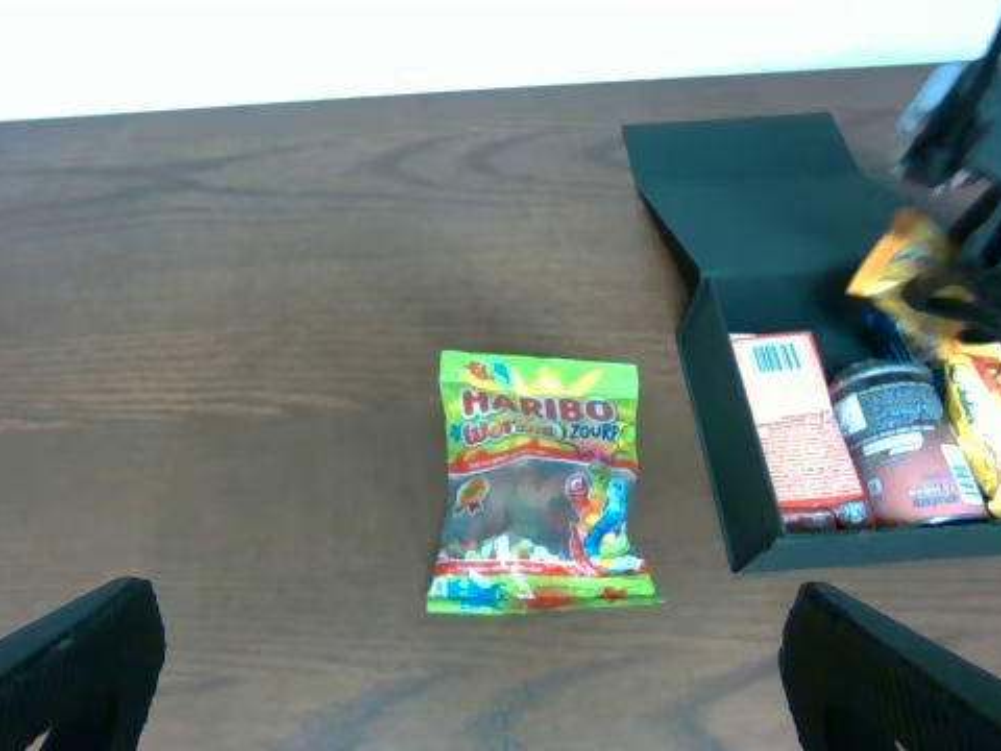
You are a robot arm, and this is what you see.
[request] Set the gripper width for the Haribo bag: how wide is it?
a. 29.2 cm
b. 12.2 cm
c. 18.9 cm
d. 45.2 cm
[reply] b
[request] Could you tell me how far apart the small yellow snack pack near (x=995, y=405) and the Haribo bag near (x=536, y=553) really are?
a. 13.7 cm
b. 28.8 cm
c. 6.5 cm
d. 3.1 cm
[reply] b
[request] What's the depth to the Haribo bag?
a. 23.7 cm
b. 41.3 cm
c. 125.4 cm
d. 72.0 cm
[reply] b
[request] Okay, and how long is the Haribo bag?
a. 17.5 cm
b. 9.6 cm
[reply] a
